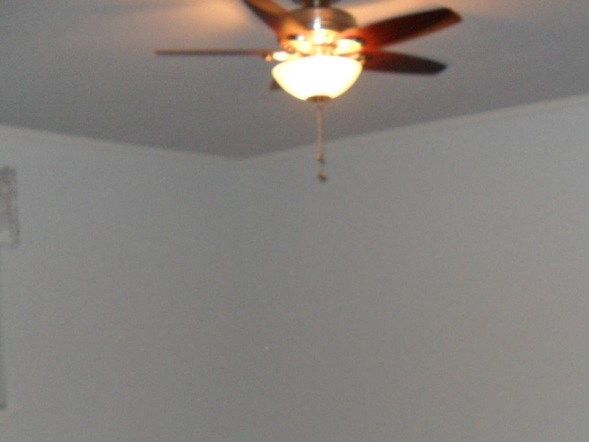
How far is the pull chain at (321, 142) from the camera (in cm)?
316.3
